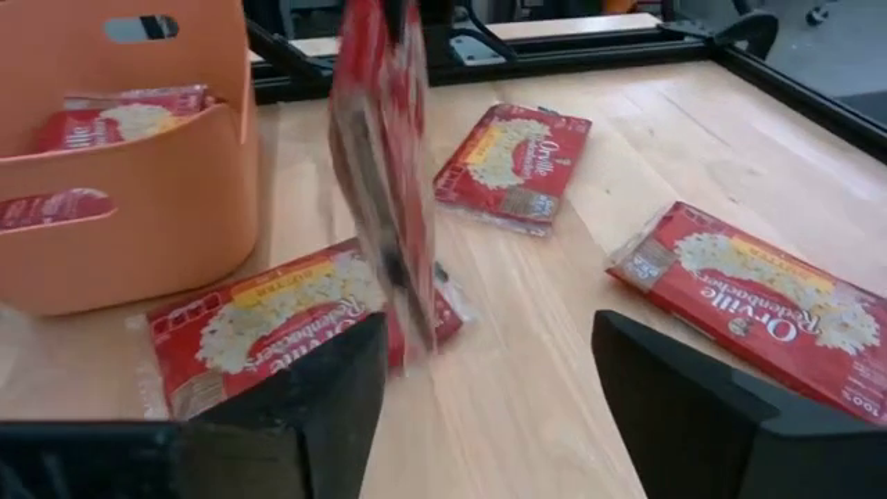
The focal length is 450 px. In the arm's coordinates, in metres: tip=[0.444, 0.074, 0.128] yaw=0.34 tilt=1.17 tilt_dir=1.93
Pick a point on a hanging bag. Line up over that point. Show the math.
Hanging bag: pixel (388, 165)
Going straight down, the gripper lands: below the image
Gap right in the image ≈ -0.023 m
Gap up in the image ≈ 0.030 m
Image right, in the arm's axes = (cos(yaw), sin(yaw)) = (cos(0.34), sin(0.34)) = (0.943, 0.333)
Image up, in the arm's axes = (-sin(yaw), cos(yaw)) = (-0.333, 0.943)
Move = gap right × image right + gap up × image up = -0.023 × (0.943, 0.333) + 0.030 × (-0.333, 0.943) = (-0.032, 0.021) m
New position = tip + move = (0.444, 0.074) + (-0.032, 0.021) = (0.412, 0.095) m
Length of the move = √((-0.032)² + 0.021²) = 0.038 m
Lined up already (within 0.02 m)? 0.038 ≥ 0.02, so no
